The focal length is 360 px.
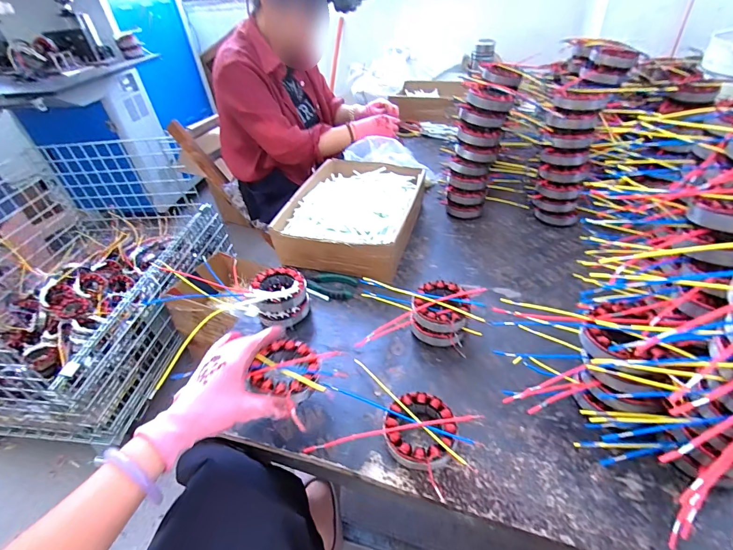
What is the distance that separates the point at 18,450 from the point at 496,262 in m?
1.44

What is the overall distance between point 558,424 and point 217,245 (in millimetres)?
1265

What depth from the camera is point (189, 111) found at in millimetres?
1985

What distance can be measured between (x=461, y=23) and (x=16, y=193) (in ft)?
6.37

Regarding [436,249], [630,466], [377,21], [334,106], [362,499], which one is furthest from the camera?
[377,21]

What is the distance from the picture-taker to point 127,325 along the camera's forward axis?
0.99 metres

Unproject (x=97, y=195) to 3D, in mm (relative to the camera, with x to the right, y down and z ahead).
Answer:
(-1010, -298, 1357)

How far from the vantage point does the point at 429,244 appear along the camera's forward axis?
2.444 ft

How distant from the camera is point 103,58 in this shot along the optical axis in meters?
1.40

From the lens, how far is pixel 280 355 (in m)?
0.47

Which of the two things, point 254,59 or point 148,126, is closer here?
point 254,59

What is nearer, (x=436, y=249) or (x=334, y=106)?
(x=436, y=249)

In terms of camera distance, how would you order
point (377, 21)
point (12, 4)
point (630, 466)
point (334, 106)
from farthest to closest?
point (377, 21) > point (12, 4) > point (334, 106) > point (630, 466)

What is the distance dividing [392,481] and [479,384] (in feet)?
0.58

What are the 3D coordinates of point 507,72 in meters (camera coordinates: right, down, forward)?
(0.303, -0.434, 0.777)

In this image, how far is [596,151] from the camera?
0.67 m

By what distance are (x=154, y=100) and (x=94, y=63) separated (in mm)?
378

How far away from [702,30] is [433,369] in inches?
61.86

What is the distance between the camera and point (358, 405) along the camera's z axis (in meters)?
0.48

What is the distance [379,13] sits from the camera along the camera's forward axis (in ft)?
5.73

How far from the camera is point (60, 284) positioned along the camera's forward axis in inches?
44.77

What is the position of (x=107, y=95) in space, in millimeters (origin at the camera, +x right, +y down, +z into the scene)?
(-1066, -737, 1488)

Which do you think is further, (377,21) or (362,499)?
(377,21)
